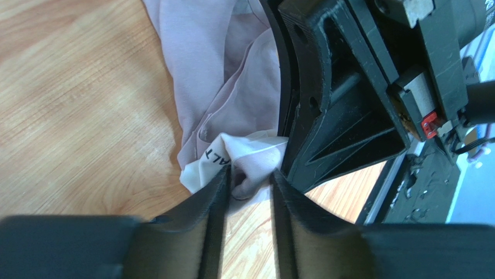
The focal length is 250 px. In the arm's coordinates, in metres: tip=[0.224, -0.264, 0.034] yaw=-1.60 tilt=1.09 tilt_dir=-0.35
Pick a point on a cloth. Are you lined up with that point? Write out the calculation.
Cloth: at (215, 34)
Where the gripper would land if it went straight down: (228, 173)
Error right in the image ≈ -0.016 m
Error up in the image ≈ 0.094 m
Image right, in the arm's axes = (cos(yaw), sin(yaw)) = (cos(-1.60), sin(-1.60)) = (-0.029, -1.000)
Image up, in the arm's axes = (-sin(yaw), cos(yaw)) = (1.000, -0.029)
Move = error right × image right + error up × image up = -0.016 × (-0.029, -1.000) + 0.094 × (1.000, -0.029) = (0.094, 0.013) m
New position = tip + move = (0.224, -0.264) + (0.094, 0.013) = (0.318, -0.251) m
Distance to move = √(0.094² + 0.013²) = 0.095 m
Lined up (within 0.02 m)? 0.095 ≥ 0.02, so no
